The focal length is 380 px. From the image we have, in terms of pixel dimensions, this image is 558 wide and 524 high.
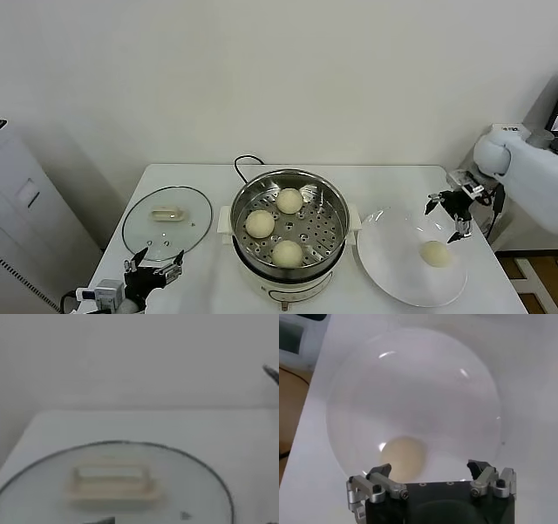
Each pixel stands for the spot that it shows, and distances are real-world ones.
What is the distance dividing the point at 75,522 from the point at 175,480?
0.454 ft

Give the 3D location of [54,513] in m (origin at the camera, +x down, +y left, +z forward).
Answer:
(0.107, 0.096, 0.429)

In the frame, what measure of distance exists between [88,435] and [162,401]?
0.150 metres

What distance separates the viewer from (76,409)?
67.6 centimetres

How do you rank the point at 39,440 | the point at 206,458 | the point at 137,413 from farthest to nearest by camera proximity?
the point at 137,413 → the point at 39,440 → the point at 206,458

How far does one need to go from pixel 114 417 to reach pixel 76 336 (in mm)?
143

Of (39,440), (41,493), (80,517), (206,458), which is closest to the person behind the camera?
(80,517)

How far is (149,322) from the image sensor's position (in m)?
0.602

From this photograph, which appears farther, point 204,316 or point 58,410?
point 58,410

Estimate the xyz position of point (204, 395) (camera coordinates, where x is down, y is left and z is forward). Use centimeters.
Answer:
(-4.1, -11.5, 65.4)

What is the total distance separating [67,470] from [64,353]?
0.222 metres

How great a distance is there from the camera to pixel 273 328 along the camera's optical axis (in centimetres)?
59.4

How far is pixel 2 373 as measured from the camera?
0.655 meters

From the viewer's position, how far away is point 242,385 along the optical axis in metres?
0.642

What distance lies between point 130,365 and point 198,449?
7.44 inches

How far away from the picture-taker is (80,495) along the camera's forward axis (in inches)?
16.29

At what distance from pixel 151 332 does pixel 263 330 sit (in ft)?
0.590

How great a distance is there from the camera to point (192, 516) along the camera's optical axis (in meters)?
0.419

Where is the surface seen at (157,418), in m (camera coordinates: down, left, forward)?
(-0.001, -0.032, 0.631)

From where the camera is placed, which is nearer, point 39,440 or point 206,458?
point 206,458

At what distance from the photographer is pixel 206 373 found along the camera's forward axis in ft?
2.085

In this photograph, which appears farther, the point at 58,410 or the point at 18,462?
the point at 58,410

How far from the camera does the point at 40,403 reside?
677mm
